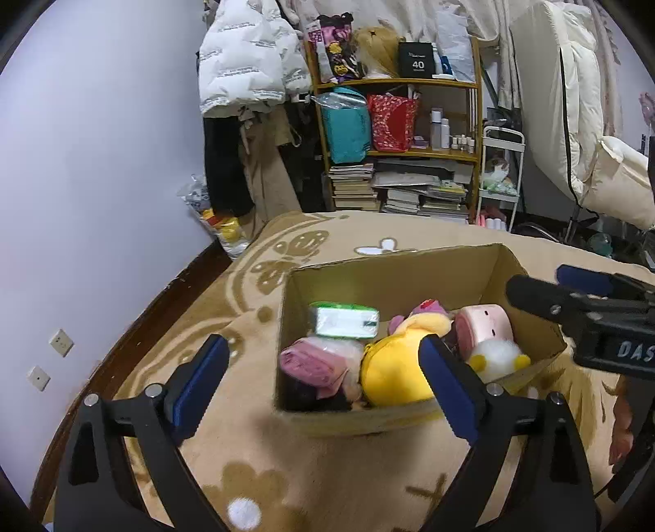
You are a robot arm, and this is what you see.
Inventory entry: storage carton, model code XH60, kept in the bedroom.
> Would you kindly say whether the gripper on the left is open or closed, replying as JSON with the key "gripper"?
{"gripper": "open"}
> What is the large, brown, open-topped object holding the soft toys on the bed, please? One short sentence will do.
It is an open cardboard box.
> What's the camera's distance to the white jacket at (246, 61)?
Approximately 59 cm.
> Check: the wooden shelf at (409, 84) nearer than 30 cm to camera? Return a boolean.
False
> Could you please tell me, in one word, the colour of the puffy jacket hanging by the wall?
White
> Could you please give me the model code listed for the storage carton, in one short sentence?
The model code listed is XH60.
